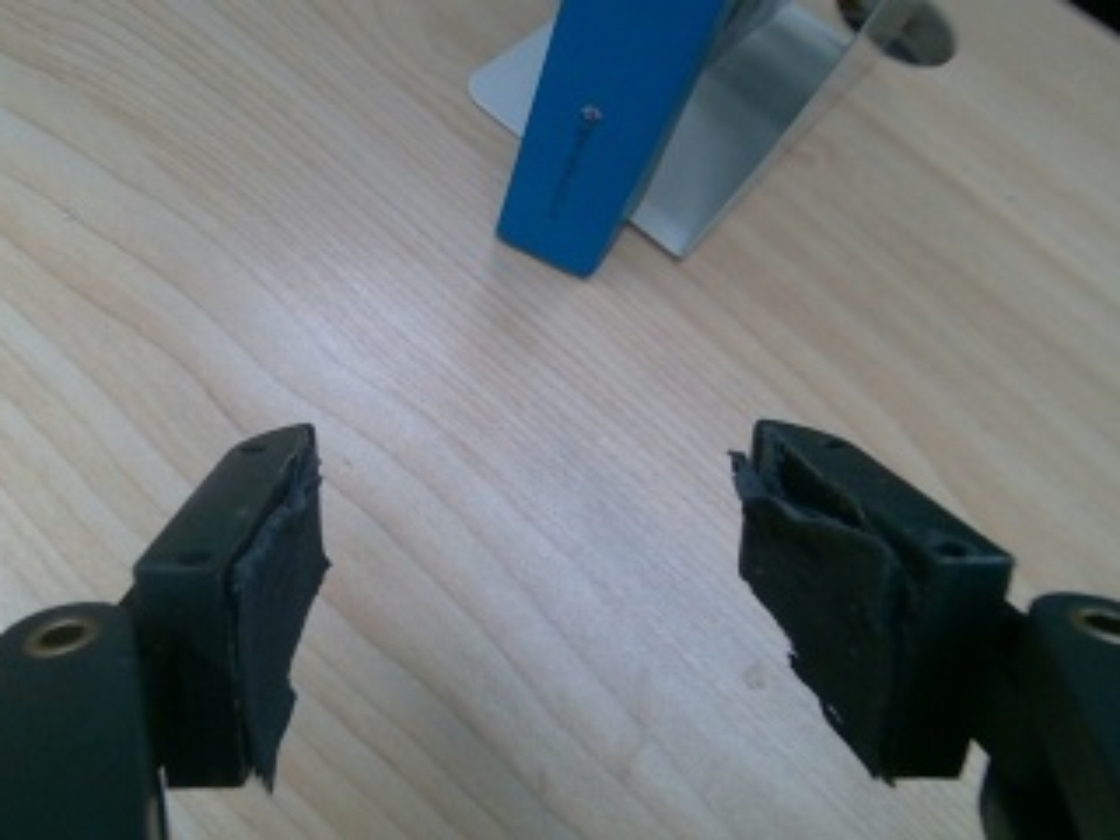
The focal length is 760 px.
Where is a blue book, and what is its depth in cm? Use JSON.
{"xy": [628, 43], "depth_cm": 14.5}
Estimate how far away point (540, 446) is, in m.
0.179
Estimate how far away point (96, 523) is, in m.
0.152
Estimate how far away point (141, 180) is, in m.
0.190
